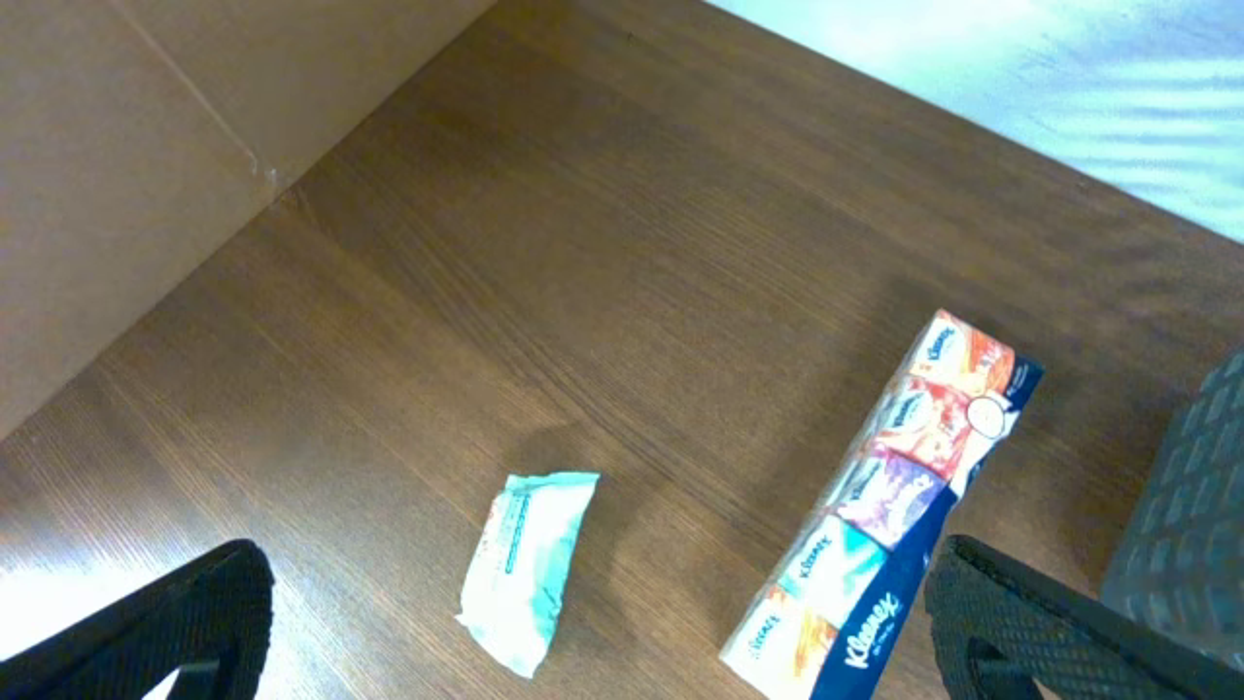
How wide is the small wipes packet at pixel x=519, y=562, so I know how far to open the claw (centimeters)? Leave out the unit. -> 5.9
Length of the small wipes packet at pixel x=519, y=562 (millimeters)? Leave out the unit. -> 112
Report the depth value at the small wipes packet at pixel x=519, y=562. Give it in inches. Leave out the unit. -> 15.3
